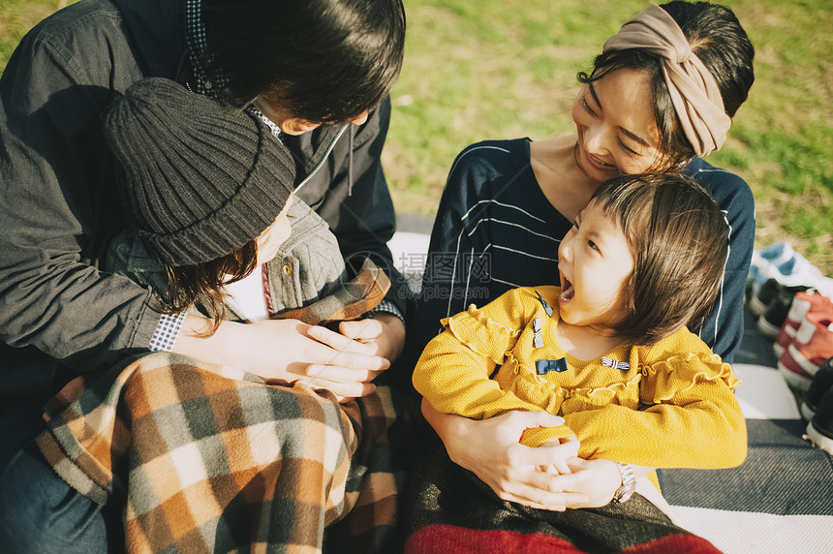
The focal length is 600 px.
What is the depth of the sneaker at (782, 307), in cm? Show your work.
Edges: (800, 285), (766, 335)
Actual span parallel to the image plane ≈ 30.3 cm
Apparent span = √((800 − 766)² + (335 − 285)²) = 60 px
Distance from the camera = focal length × actual span ÷ apparent span = 600 × 30.3 ÷ 60 = 303.0 cm
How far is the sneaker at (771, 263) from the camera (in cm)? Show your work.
Edges: (746, 280), (794, 252)
Actual span parallel to the image plane ≈ 29.8 cm
Apparent span = √((794 − 746)² + (280 − 252)²) = 56 px
Distance from the camera = focal length × actual span ÷ apparent span = 600 × 29.8 ÷ 56 = 319.3 cm
